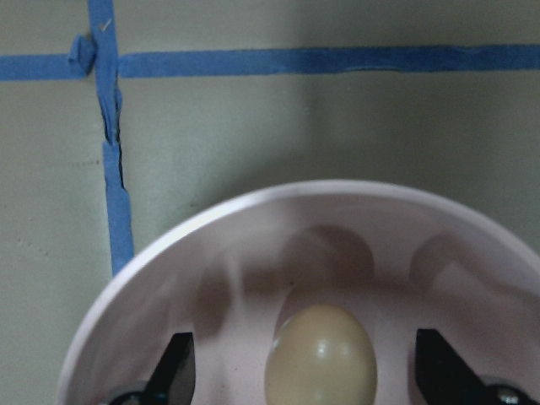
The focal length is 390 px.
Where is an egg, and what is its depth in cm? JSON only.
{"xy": [321, 363], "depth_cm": 13.9}
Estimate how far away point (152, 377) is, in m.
0.11
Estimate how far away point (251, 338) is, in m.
0.17
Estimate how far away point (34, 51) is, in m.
0.15
